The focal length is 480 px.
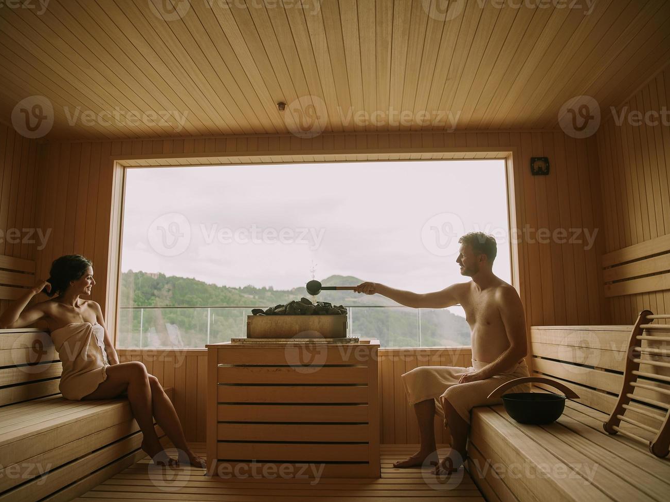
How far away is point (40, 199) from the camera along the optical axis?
4189 mm

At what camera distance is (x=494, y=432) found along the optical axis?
2.23 m

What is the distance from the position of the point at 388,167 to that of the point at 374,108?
1125 millimetres

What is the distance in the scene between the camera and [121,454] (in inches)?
118

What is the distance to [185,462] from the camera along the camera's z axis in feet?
10.2

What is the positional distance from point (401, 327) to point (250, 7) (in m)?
2.83

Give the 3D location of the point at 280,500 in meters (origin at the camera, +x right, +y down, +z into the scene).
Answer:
(-0.28, 1.29, 2.49)

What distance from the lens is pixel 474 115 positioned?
12.2 ft

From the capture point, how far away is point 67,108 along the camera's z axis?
362 centimetres

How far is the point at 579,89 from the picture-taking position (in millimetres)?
3310

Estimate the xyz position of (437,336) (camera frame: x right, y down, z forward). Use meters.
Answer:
(0.93, 0.78, 4.37)

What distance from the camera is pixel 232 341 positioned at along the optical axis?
2929 millimetres

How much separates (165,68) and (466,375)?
8.72 feet

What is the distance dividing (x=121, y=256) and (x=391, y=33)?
2.91 meters

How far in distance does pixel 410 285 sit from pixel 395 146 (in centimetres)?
139

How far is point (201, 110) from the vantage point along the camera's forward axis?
11.9 feet

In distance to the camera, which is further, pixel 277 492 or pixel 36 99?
pixel 36 99

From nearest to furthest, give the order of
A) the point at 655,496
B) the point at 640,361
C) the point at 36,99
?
the point at 655,496
the point at 640,361
the point at 36,99

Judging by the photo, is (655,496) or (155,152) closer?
(655,496)

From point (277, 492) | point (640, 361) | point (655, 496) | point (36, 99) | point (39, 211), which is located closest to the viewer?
point (655, 496)

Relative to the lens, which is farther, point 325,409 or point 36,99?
point 36,99

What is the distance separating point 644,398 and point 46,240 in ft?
14.4

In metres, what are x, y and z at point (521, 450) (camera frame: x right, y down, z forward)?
(0.72, 0.77, 1.85)
